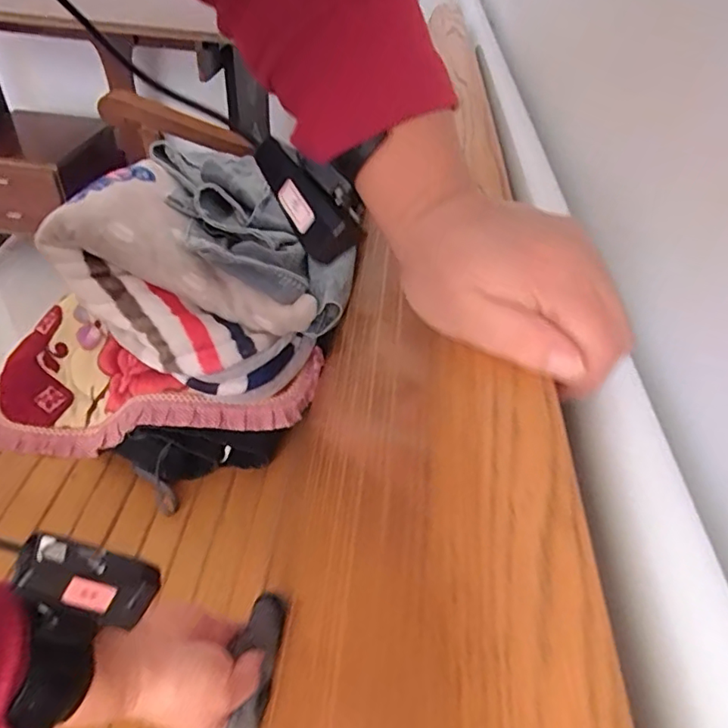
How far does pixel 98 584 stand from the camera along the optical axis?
293mm

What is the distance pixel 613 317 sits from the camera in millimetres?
236

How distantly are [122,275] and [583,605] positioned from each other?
630 millimetres

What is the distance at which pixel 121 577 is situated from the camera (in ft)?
1.00

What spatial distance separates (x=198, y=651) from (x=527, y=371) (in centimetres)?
27.4

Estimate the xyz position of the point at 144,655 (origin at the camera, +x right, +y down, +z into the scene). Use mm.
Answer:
(-129, 171, 329)

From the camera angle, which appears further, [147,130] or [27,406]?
[147,130]

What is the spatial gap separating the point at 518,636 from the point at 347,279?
1.900 feet

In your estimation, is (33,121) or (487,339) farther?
(33,121)

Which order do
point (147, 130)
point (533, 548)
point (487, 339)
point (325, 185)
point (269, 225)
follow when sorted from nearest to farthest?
point (533, 548)
point (487, 339)
point (325, 185)
point (269, 225)
point (147, 130)

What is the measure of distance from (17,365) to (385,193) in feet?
2.34

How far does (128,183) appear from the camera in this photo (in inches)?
27.44

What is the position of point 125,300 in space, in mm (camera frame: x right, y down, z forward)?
(-277, -73, 651)

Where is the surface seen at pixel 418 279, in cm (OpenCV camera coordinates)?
(2.5, -3.8, 25.3)

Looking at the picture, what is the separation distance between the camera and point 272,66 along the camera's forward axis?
0.27 meters

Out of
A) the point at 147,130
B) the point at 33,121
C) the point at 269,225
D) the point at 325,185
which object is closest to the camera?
the point at 325,185

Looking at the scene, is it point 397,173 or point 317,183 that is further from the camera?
point 317,183

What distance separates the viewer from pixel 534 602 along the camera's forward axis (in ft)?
0.52

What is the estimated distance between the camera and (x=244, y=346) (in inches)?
26.92

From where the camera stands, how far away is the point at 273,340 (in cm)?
70.8

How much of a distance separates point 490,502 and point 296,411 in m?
0.57

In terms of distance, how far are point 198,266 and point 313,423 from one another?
25.0 cm

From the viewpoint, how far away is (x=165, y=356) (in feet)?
2.18
